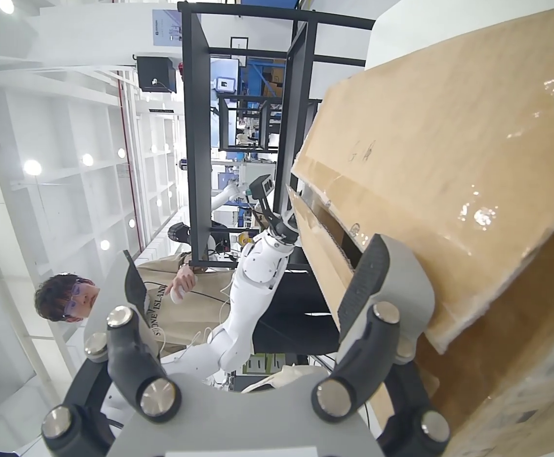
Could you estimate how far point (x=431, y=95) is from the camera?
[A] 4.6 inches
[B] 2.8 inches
A
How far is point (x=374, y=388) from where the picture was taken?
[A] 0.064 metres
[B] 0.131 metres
A
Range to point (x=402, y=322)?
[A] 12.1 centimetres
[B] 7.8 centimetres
B
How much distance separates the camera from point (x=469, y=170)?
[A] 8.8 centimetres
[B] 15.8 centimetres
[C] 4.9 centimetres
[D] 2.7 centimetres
A
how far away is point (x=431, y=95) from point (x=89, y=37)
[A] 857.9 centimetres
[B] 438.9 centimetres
B
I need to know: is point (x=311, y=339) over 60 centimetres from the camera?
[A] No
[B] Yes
B
